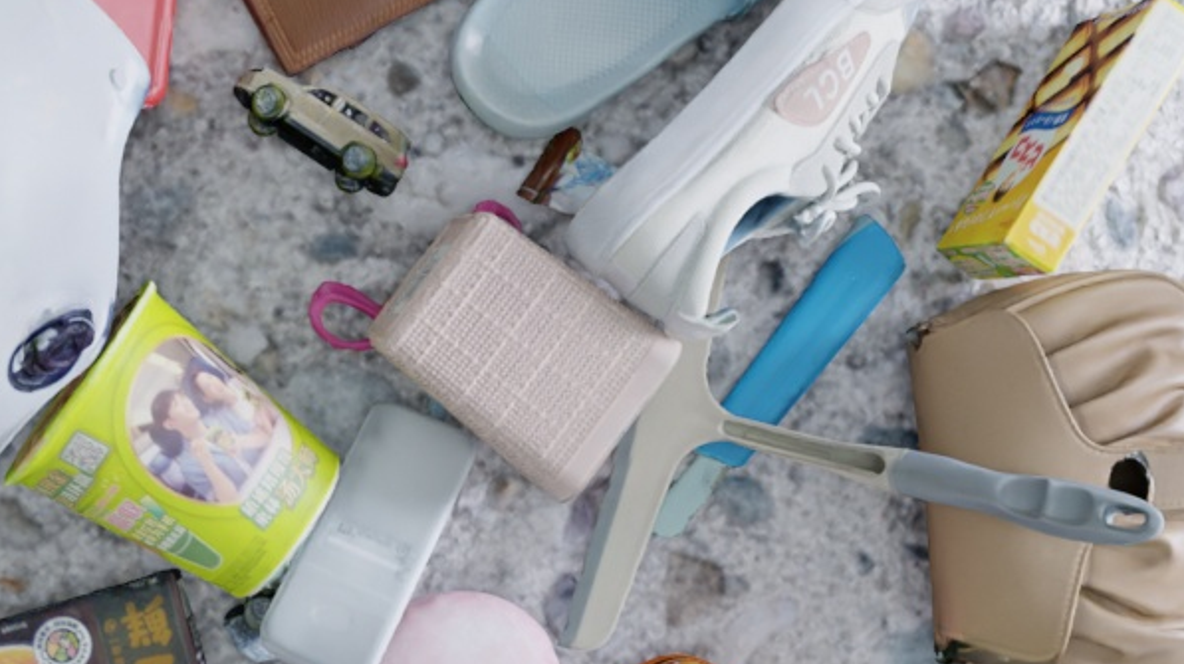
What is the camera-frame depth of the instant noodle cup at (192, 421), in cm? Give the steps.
Edge pixels: (75, 380), (298, 550)
True size across the view ≈ 12.8 cm
Size in pixels = √((298 - 75)² + (550 - 380)²) = 280 px
Focal length ≈ 1820 px
Depth = focal length · true size / size in pixels = 1820 · 12.8 / 280 = 83.2 cm
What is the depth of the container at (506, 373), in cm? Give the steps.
Edge pixels: (407, 272), (628, 428)
True size across the view ≈ 12.5 cm
Size in pixels = √((628 - 407)² + (428 - 272)²) = 271 px
Depth = focal length · true size / size in pixels = 1820 · 12.5 / 271 = 83.9 cm
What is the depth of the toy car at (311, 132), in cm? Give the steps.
Edge pixels: (241, 75), (401, 179)
True size across the view ≈ 9.0 cm
Size in pixels = √((401 - 241)² + (179 - 75)²) = 191 px
Depth = focal length · true size / size in pixels = 1820 · 9.0 / 191 = 85.8 cm
